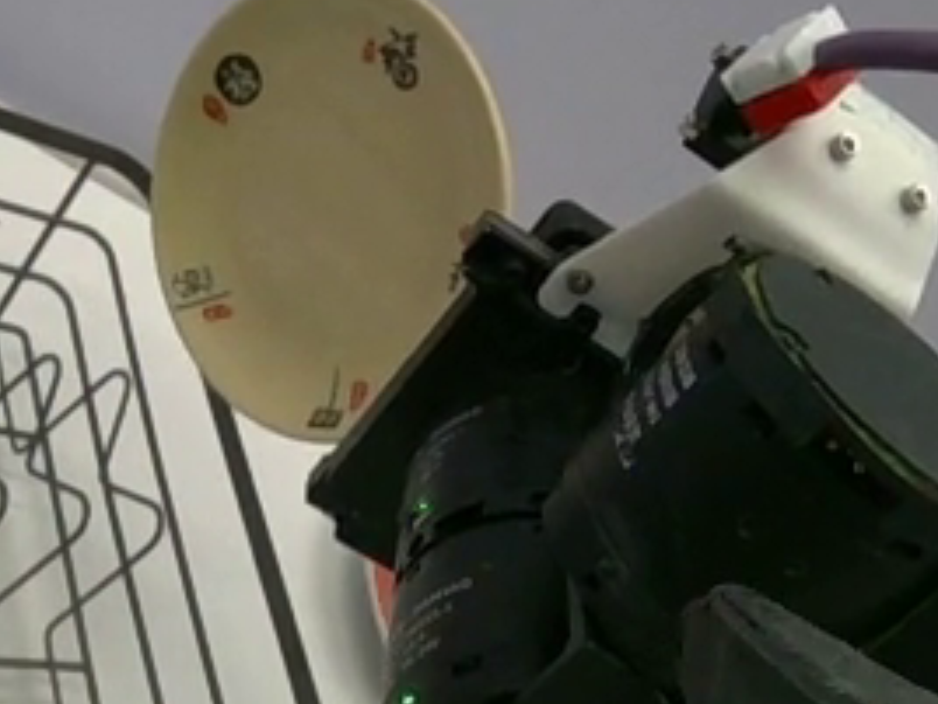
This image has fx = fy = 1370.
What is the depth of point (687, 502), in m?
0.203
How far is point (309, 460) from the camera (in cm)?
69.8
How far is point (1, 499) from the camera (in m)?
0.557
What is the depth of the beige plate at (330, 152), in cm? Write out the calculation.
True size ~ 14.5 cm
Opposite edges: (196, 361), (435, 8)
Size in the image = sqrt((435 - 196)**2 + (361 - 8)**2) = 426 px
Distance = focal length * true size / size in the image = 1370 * 14.5 / 426 = 46.6 cm
